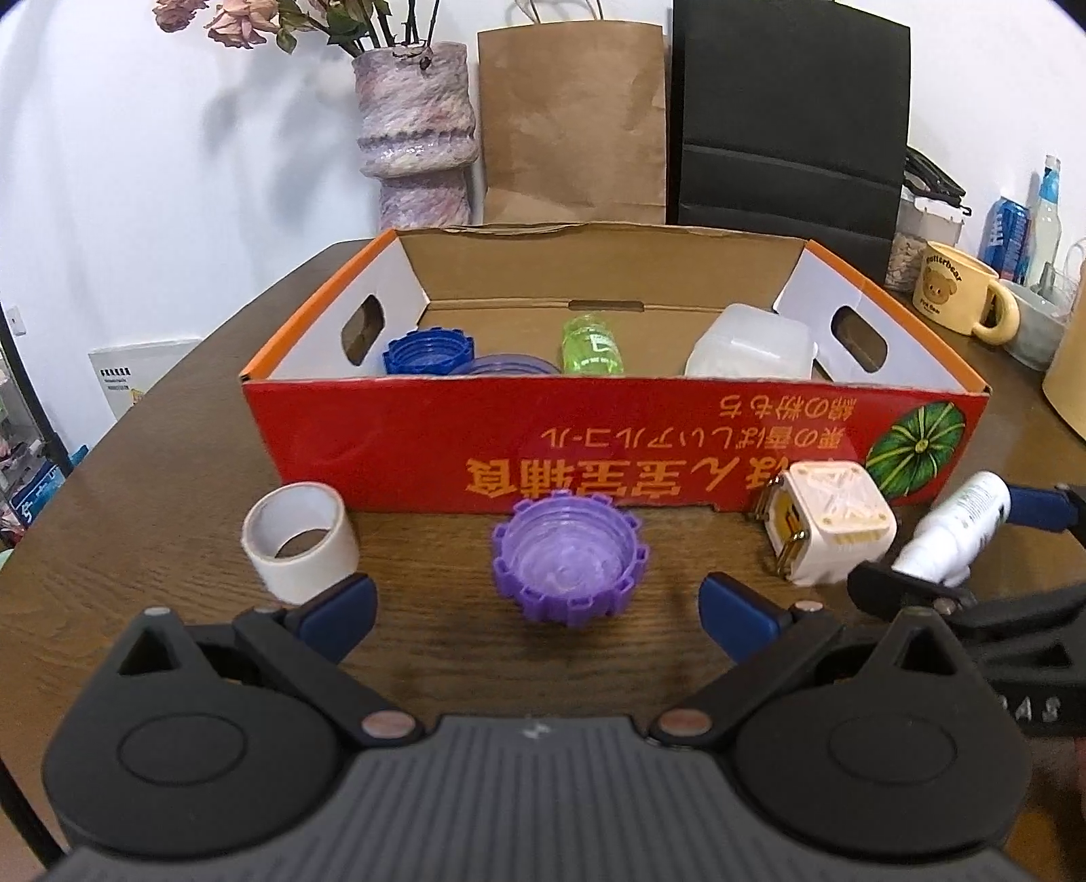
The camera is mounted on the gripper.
The purple toothed lid seen at [571, 558] measures 5 centimeters across.
In this photo, of the blue lid seen at [435, 350] and the white tape roll seen at [296, 509], the more distant one is the blue lid.
